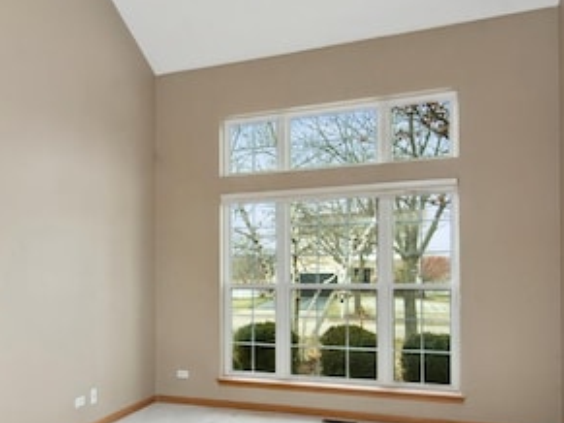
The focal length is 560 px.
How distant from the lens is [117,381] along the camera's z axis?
186 inches

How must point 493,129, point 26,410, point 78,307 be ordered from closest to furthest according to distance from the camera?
point 26,410 < point 78,307 < point 493,129

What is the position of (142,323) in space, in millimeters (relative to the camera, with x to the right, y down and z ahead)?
(-1375, 1093, 5244)

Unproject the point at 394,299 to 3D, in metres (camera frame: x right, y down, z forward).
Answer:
(0.96, 0.80, 5.10)

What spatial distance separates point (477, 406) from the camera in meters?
4.78

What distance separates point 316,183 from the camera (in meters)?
5.31

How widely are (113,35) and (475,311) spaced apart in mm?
3934

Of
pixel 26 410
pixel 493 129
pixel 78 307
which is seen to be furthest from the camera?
pixel 493 129

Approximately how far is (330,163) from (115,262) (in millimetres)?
2168

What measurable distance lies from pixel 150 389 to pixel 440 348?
2.76 m

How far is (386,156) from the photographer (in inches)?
205

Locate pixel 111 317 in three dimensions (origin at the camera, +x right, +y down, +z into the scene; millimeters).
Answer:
(-1516, 935, 4706)

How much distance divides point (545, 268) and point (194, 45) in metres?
3.62

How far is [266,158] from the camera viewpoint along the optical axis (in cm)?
553

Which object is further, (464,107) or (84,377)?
(464,107)

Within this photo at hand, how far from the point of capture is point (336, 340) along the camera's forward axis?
17.1ft

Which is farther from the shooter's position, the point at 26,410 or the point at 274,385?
the point at 274,385

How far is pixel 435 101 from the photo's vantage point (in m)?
5.22

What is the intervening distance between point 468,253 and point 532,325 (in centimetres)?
74

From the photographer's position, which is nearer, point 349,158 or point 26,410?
point 26,410

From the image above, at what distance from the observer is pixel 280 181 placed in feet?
17.7

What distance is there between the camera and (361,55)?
5314 millimetres

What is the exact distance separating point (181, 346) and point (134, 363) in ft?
1.77
